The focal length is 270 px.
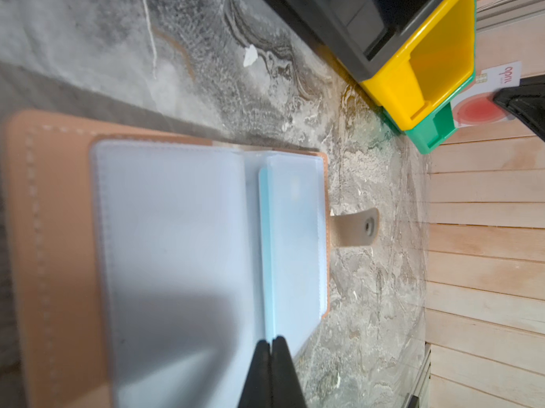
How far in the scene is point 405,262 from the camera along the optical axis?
408mm

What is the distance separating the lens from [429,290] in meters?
0.679

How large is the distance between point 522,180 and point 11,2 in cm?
80.3

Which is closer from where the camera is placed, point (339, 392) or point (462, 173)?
point (339, 392)

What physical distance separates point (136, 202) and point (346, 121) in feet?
0.617

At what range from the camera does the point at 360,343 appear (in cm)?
25.4

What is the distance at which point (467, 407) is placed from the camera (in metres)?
0.626

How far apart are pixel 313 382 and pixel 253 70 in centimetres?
18.4

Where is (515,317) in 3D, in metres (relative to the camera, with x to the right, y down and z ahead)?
(0.524, 0.229, 0.582)

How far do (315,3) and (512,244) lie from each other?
72.0cm

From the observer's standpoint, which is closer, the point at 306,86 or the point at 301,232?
the point at 301,232

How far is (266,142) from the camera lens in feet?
0.443

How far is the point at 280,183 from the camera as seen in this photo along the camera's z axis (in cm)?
12.4

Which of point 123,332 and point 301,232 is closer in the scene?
point 123,332

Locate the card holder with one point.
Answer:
(54, 244)

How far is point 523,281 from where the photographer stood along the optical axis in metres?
0.579

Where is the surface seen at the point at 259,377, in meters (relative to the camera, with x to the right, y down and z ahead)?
(-0.004, 0.045, 0.074)

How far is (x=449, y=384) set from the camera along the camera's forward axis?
0.650 meters
